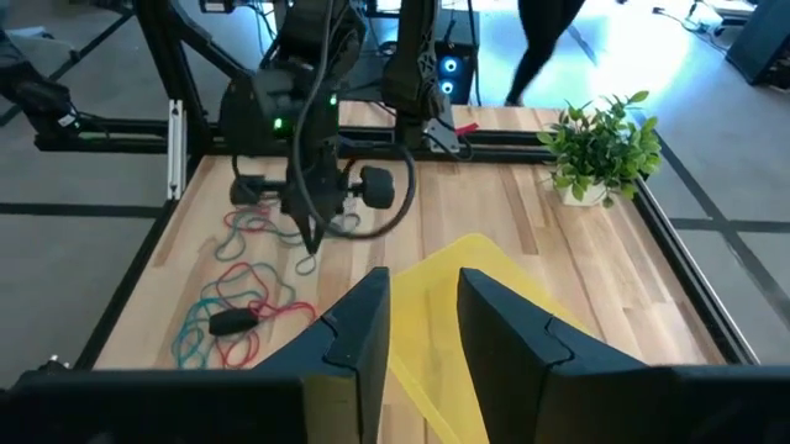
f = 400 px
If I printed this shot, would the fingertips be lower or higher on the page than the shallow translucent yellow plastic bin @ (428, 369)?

higher

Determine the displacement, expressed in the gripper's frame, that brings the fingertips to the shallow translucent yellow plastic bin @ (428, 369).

right by 27 mm; down by 259 mm; forward by 266 mm

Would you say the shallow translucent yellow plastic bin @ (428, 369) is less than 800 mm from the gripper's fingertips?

yes

